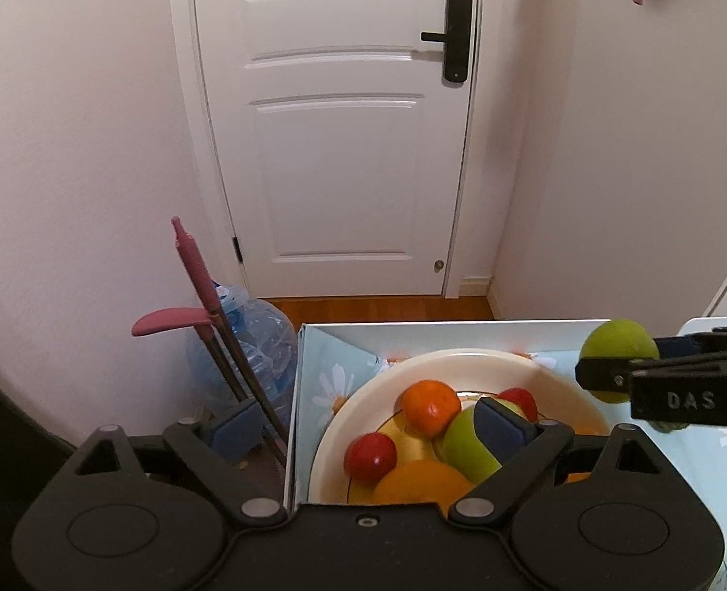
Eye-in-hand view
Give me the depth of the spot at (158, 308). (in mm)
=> It's roughly 825 millimeters from the lens.
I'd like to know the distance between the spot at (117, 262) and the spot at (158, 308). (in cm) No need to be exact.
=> It comes to 21 centimeters.
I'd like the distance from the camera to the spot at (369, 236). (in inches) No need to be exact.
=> Estimated at 49 inches.
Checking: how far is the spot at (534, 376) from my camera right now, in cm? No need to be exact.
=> Maybe 24 centimeters.
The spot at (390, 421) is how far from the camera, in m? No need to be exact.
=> I'd say 0.23 meters.
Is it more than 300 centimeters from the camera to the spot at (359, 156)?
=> No
